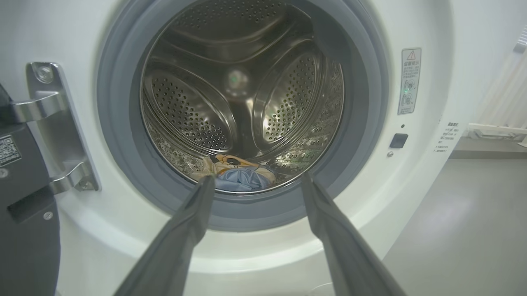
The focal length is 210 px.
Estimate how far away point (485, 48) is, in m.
0.21
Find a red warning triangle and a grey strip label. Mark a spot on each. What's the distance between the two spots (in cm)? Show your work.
Red warning triangle: pixel (411, 55), depth: about 21.7 cm
Grey strip label: pixel (410, 81), depth: about 23.3 cm
Difference in the image plane: about 2.5 cm
Depth difference = 23.3 - 21.7 = 1.6 cm
Total distance = sqrt(difference in the image plane^2 + depth difference^2) = sqrt(2.5^2 + 1.6^2) = 3.0 cm
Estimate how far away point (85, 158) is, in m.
0.20
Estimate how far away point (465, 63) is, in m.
0.22
